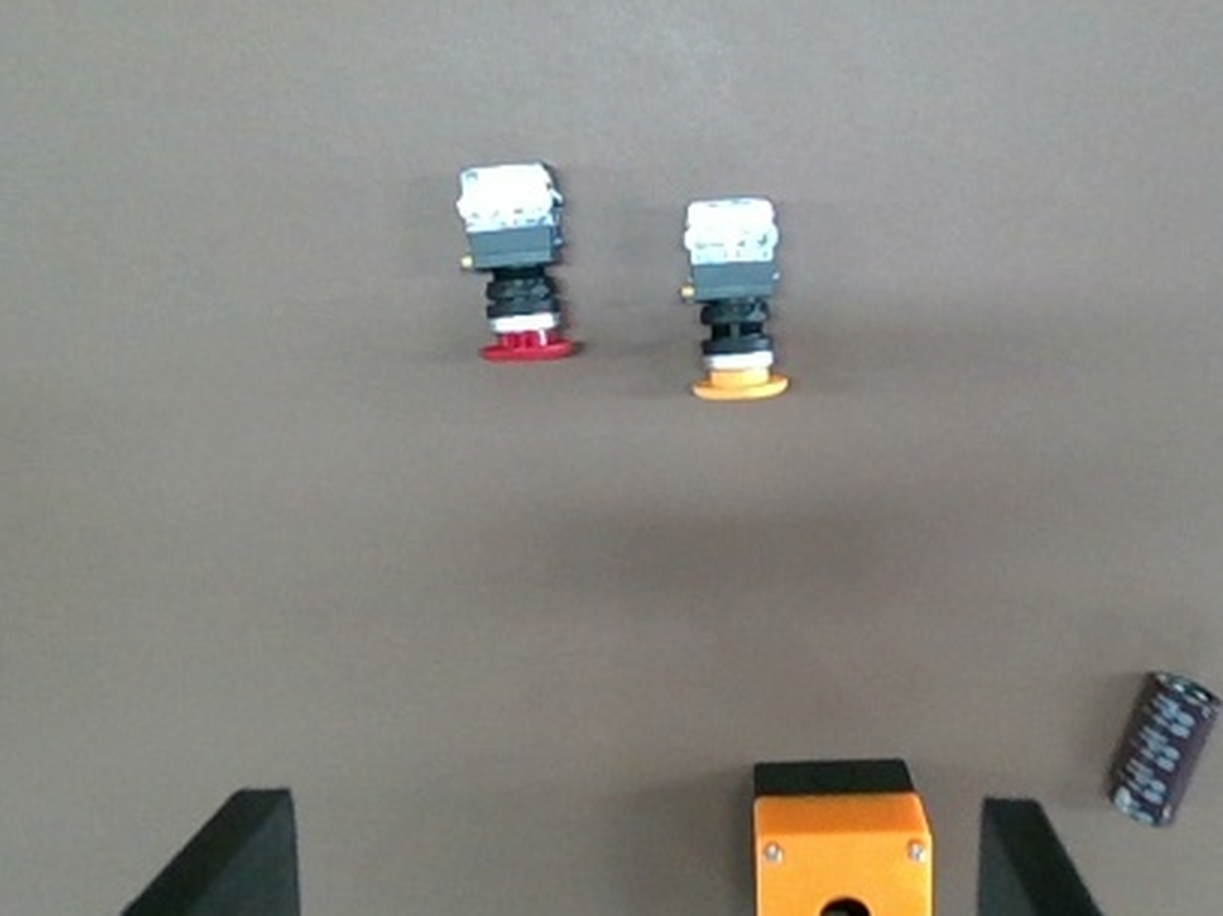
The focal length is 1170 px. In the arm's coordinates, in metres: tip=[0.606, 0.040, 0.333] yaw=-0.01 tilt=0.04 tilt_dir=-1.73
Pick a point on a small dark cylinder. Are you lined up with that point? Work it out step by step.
Small dark cylinder: at (1161, 752)
Where the gripper would land: (697, 416)
Error right in the image: about 0.203 m
Error up in the image: about -0.152 m
Image right, in the arm's axes = (cos(yaw), sin(yaw)) = (cos(-0.01), sin(-0.01)) = (1.000, -0.010)
Image up, in the arm's axes = (-sin(yaw), cos(yaw)) = (0.010, 1.000)
Move = error right * image right + error up * image up = 0.203 * (1.000, -0.010) + (-0.152) * (0.010, 1.000) = (0.201, -0.154) m
Goal = tip + move = (0.606, 0.040) + (0.201, -0.154) = (0.807, -0.114) m
Length of the move = sqrt(0.201^2 + (-0.154)^2) = 0.253 m
Lined up (within 0.02 m)? 0.253 >= 0.02, so no
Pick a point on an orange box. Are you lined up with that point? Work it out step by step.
Orange box: at (839, 893)
Where the gripper would land: (697, 416)
Error right in the image: about 0.056 m
Error up in the image: about -0.191 m
Image right, in the arm's axes = (cos(yaw), sin(yaw)) = (cos(-0.01), sin(-0.01)) = (1.000, -0.010)
Image up, in the arm's axes = (-sin(yaw), cos(yaw)) = (0.010, 1.000)
Move = error right * image right + error up * image up = 0.056 * (1.000, -0.010) + (-0.191) * (0.010, 1.000) = (0.054, -0.192) m
Goal = tip + move = (0.606, 0.040) + (0.054, -0.192) = (0.660, -0.152) m
Length of the move = sqrt(0.054^2 + (-0.192)^2) = 0.199 m
Lined up (within 0.02 m)? 0.199 >= 0.02, so no
